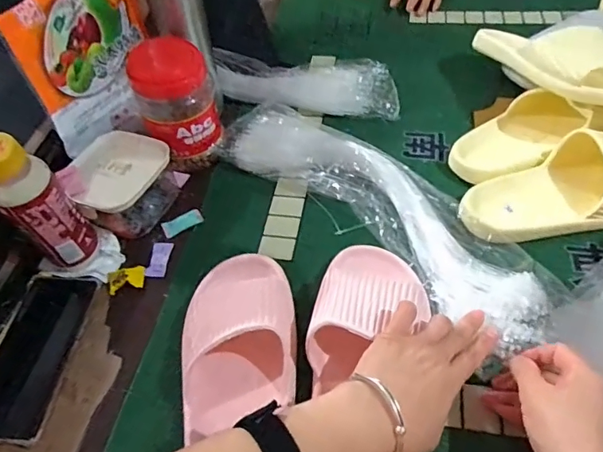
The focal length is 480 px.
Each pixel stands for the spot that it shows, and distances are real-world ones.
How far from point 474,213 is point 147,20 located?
17.69 inches

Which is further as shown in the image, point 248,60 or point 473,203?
point 248,60

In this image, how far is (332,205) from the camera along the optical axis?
54.6 cm

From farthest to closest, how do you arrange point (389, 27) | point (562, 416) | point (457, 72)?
1. point (389, 27)
2. point (457, 72)
3. point (562, 416)

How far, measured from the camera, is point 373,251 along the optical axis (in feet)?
1.58

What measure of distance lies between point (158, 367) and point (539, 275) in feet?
1.22

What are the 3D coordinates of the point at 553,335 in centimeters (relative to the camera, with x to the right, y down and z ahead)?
(21.2, 9.2, 40.1)

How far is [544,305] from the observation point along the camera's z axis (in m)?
0.42

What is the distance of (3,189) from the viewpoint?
0.41 m

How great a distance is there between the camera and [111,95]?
567 mm

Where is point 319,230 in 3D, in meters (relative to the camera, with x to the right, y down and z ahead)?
(0.020, 0.005, 0.538)

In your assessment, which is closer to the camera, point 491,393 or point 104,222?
point 491,393

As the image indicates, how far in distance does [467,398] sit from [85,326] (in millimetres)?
367

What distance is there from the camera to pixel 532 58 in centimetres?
57.1

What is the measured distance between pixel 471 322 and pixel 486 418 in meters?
0.08

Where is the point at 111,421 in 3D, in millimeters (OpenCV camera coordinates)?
(-169, 173, 423)

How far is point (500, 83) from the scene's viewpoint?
675 millimetres

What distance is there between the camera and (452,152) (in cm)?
58.1

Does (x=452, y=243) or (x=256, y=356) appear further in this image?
(x=452, y=243)

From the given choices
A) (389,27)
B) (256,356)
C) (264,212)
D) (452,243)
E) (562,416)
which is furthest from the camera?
(389,27)

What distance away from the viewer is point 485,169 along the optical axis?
1.836 feet

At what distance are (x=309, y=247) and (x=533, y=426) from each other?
0.891 ft

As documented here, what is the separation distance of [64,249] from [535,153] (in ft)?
1.76
